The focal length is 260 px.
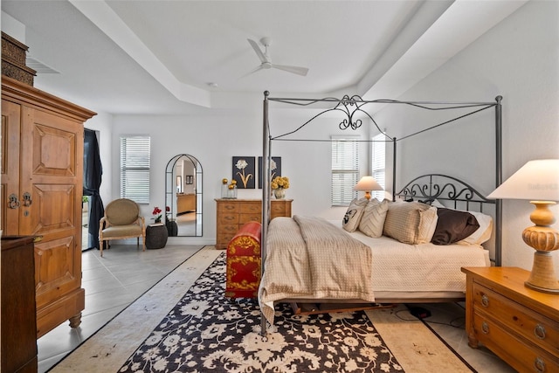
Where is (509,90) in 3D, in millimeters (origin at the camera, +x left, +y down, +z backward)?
(-1949, -814, -2205)

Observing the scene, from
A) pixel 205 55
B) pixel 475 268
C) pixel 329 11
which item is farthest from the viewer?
pixel 205 55

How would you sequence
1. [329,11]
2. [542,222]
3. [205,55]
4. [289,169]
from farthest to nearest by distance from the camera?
1. [289,169]
2. [205,55]
3. [329,11]
4. [542,222]

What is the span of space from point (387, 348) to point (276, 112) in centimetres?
420

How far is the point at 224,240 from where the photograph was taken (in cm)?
488

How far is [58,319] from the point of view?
203 cm

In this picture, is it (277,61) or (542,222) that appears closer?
(542,222)

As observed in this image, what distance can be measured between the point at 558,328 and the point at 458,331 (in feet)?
3.11

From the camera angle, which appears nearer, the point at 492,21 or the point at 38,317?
the point at 38,317

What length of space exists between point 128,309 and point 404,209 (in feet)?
9.44

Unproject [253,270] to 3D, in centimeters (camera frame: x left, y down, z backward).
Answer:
(27, 87, -269)

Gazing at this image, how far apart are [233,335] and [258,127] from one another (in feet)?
13.3

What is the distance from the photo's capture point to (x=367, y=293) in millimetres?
2086

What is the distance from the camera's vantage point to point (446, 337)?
2105mm

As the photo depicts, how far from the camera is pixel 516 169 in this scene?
2141 millimetres

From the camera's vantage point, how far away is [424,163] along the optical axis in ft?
11.3

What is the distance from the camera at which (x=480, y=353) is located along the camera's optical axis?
6.25ft

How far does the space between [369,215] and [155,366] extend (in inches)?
89.3

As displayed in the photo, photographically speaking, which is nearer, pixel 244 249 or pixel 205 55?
pixel 244 249

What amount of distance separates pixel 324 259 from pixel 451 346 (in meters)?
1.15

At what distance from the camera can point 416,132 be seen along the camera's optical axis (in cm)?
356

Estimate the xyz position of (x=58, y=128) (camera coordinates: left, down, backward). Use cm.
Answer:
(172, -45, -203)

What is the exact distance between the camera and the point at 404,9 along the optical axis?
2.49 metres
